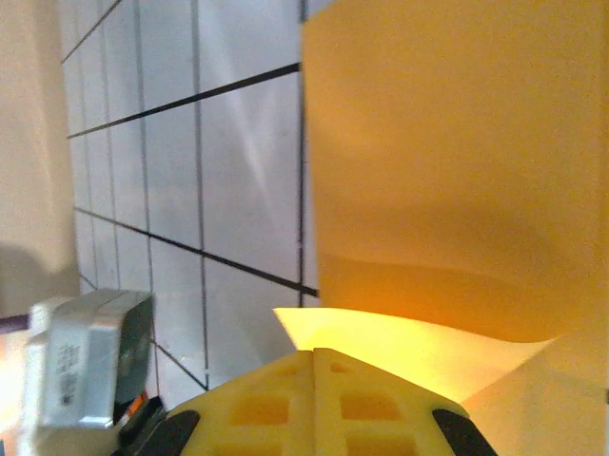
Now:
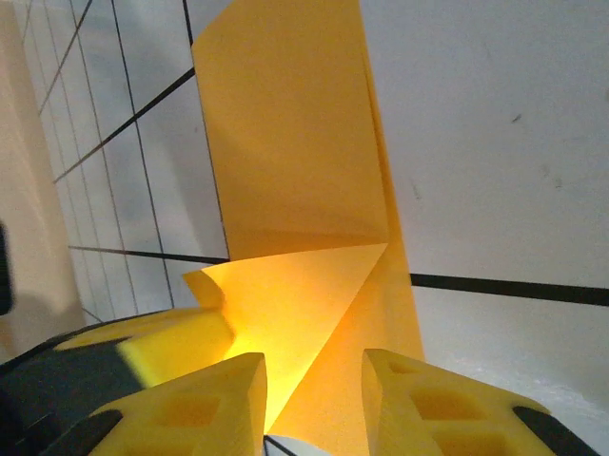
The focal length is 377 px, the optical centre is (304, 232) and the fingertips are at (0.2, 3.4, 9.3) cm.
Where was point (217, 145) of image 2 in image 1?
[317, 155]
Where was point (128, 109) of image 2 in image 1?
[190, 86]
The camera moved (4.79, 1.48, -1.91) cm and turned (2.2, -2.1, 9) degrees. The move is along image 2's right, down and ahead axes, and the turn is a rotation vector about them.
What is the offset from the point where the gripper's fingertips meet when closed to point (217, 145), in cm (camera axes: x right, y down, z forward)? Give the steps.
Same point in image 1: (317, 155)
Lens distortion: small
Without the rotation = (317, 155) rotated by (-2.2, 2.1, -9) degrees = (320, 168)
Shift in x = 320 - 217 = 103 px
Pixels from centre = 320 - 304 = 16 px
Depth = (focal length * move right - pixels from centre * move ahead) / shift = (377 * 4.79 - 16 * (-1.91)) / 103 = (1805.83 - (-30.56)) / 103 = 1836.39 / 103 = 17.8 cm
Right of the camera = (x - centre x) * depth / focal length = (217 - 304) * 17.8 / 377 = -4.1 cm
Down from the camera = (y - centre y) * depth / focal length = (145 - 232) * 17.8 / 377 = -4.1 cm
From the fingertips = (right, down, depth) - fingertips = (-4.1, -4.1, 17.8) - (0.2, 3.4, 9.3) = (-4.3, -7.5, 8.5) cm
Between the fingers? no
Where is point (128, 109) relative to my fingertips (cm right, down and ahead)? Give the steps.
Same point in image 1: (190, 86)
Lens distortion: small
Without the rotation = (190, 86) rotated by (-2.2, 2.1, -9) degrees = (187, 122)
Shift in x = 187 - 128 = 59 px
Pixels from centre = 187 - 304 = -117 px
Depth = (focal length * move right - pixels from centre * move ahead) / shift = (377 * 4.79 - (-117) * (-1.91)) / 59 = (1805.83 - 223.47) / 59 = 1582.36 / 59 = 26.8 cm
Right of the camera = (x - centre x) * depth / focal length = (128 - 304) * 26.8 / 377 = -12.5 cm
Down from the camera = (y - centre y) * depth / focal length = (109 - 232) * 26.8 / 377 = -8.7 cm
From the fingertips = (right, down, depth) - fingertips = (-12.5, -8.7, 26.8) - (0.2, 3.4, 9.3) = (-12.7, -12.1, 17.5) cm
Between the fingers? no
